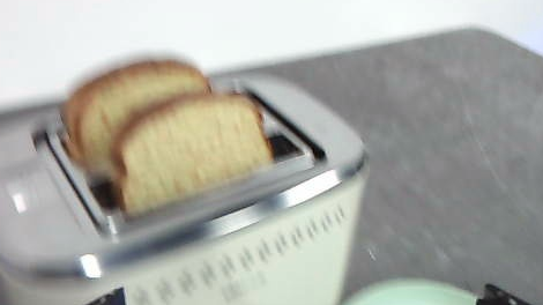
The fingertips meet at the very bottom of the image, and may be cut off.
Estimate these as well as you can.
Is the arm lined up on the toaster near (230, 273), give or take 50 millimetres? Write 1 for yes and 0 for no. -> 0
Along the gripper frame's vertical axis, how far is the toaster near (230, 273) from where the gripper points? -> 88 millimetres down
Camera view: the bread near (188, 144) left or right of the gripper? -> left
